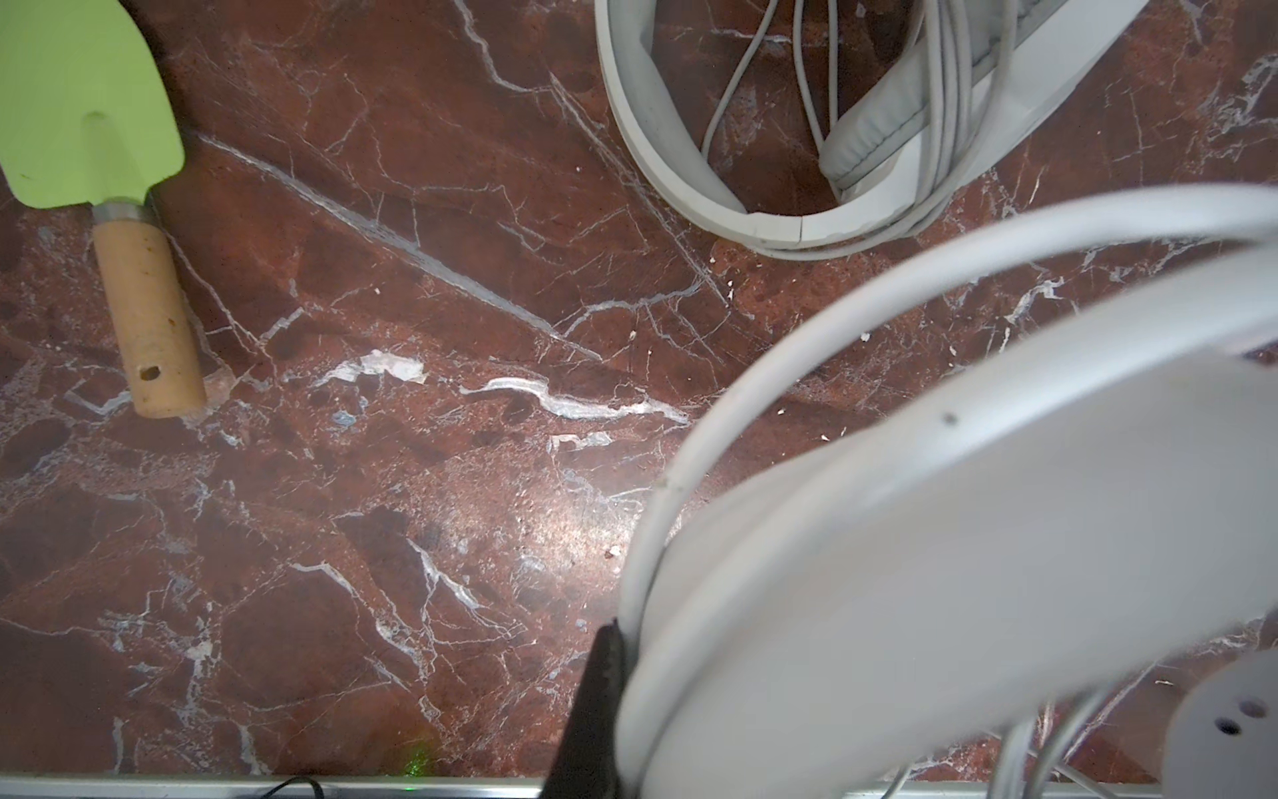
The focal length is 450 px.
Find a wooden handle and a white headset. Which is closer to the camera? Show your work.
Wooden handle: pixel (135, 259), depth ≈ 19.4 cm
White headset: pixel (978, 81), depth ≈ 15.6 cm
Depths: 15.6 < 19.4
Closer: white headset
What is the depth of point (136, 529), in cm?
23.3
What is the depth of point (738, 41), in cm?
23.0
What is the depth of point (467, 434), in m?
0.246
